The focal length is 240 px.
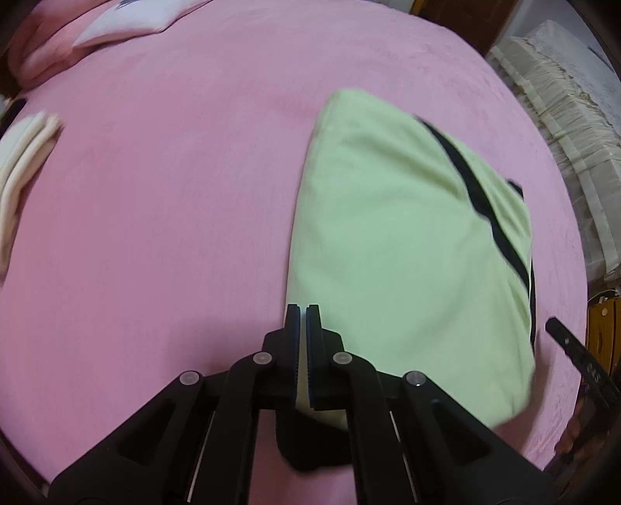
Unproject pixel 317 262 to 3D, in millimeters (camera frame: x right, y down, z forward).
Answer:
(8, 6, 163)

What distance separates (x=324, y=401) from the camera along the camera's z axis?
0.074 meters

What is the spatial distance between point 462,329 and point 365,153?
0.180 meters

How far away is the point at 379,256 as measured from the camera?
0.571 feet

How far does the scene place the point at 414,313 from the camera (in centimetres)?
16.8

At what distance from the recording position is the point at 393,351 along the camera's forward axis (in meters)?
0.156

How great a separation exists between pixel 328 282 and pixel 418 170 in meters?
0.143

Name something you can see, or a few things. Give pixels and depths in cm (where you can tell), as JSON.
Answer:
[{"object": "pink bed", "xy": [155, 194]}, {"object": "light green garment", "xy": [388, 241], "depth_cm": 17.9}, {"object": "folded cream cloth", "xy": [23, 171]}]

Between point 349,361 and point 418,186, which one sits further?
point 418,186

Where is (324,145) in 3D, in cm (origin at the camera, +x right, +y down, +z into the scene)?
(1.5, -9.2, 18.7)

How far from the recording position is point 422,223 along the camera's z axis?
0.628 ft

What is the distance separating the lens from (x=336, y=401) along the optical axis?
0.241ft

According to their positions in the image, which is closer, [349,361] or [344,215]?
[349,361]

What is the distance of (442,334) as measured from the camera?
0.548 feet

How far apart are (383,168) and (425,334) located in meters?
0.145

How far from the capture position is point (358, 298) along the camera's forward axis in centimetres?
16.3

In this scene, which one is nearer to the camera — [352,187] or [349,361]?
[349,361]

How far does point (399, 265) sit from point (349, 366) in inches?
4.51
